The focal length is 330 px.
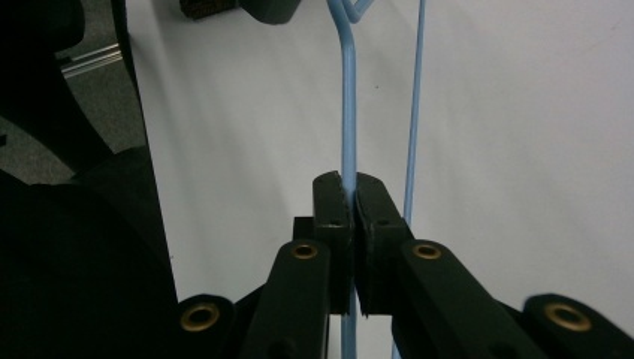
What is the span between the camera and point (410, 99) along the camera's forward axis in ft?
0.864

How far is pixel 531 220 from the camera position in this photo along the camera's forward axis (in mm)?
215

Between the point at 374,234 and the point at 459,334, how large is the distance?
0.100 ft

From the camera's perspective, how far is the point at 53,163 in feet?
3.448

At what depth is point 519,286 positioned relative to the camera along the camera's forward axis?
0.198 metres

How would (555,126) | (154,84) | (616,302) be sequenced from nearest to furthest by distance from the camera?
1. (616,302)
2. (555,126)
3. (154,84)

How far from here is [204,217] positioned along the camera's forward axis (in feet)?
0.768

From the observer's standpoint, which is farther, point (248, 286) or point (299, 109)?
point (299, 109)

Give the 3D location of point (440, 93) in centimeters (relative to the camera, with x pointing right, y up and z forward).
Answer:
(10.1, 7.0, 26.3)

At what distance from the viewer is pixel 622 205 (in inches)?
8.43

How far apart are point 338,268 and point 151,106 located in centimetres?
26.4

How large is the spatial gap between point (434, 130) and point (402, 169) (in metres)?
0.042

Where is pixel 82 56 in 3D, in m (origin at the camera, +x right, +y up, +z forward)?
(-0.905, 0.477, 1.250)

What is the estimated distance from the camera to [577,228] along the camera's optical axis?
0.690 feet

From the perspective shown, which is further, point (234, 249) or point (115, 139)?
point (115, 139)

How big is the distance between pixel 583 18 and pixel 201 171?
0.353 meters

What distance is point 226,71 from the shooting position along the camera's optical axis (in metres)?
0.292
